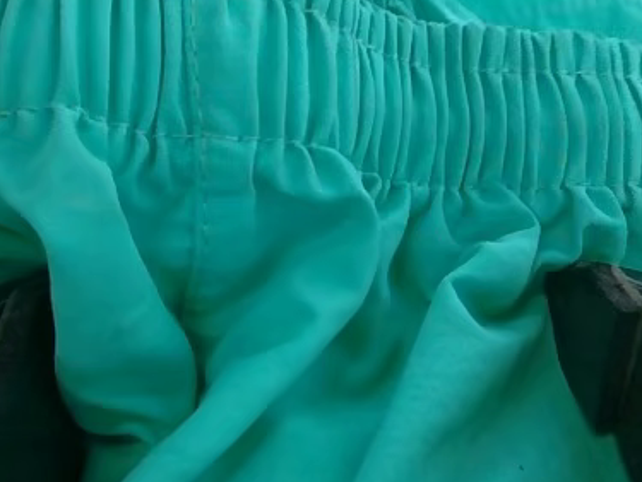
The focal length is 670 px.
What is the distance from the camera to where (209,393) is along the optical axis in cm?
7.6

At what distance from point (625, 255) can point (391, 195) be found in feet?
0.125

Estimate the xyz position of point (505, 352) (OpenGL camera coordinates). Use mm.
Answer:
(24, -15, -90)

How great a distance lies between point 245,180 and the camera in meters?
0.080

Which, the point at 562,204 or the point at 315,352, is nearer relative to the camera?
the point at 315,352

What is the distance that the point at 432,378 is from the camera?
0.270 ft

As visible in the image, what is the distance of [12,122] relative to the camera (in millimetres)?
72

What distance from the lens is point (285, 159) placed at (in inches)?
3.22

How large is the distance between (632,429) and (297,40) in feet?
0.208

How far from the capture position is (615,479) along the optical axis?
8.9 cm

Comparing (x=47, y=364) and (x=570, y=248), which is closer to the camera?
(x=47, y=364)

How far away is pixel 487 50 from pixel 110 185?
0.196 ft

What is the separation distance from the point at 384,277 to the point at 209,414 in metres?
0.030

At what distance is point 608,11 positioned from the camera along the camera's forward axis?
135 millimetres

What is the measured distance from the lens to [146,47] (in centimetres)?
7.5

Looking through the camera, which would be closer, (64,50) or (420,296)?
(64,50)

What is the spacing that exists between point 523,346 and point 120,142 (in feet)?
0.195

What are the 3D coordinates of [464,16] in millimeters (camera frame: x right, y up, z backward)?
(26, 41, -124)

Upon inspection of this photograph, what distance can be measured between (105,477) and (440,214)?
0.184 feet

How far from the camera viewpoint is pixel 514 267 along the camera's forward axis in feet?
0.308

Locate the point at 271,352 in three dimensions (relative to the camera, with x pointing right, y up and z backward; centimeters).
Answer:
(-0.6, -1.3, -7.8)
